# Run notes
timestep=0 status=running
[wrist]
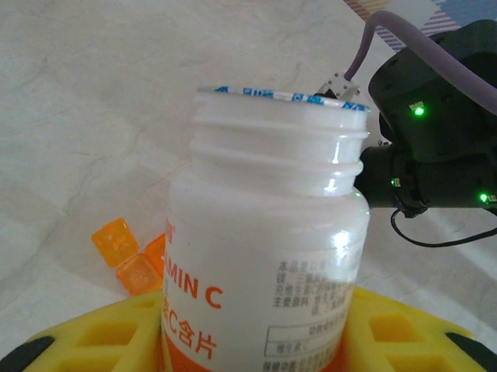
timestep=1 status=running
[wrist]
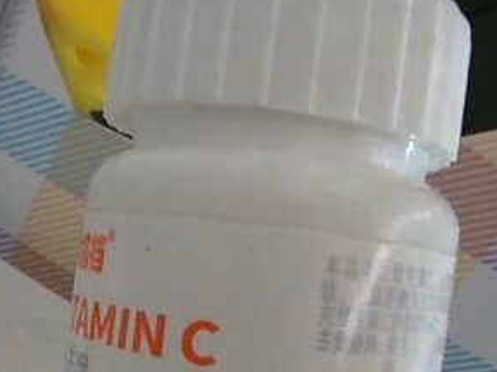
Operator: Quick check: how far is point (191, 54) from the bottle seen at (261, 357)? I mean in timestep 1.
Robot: About 1.3 in.
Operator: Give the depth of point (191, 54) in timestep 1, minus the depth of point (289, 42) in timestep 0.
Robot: -17.0 in.
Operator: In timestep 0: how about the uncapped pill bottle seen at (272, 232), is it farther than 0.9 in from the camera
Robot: Yes.
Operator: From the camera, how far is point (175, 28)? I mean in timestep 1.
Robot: About 2.9 in.
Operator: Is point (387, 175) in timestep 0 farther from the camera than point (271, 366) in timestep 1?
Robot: Yes.
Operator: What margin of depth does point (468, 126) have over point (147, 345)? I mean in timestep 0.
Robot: About 4.3 in.
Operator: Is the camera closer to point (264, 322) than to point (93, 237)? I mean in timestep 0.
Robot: Yes.
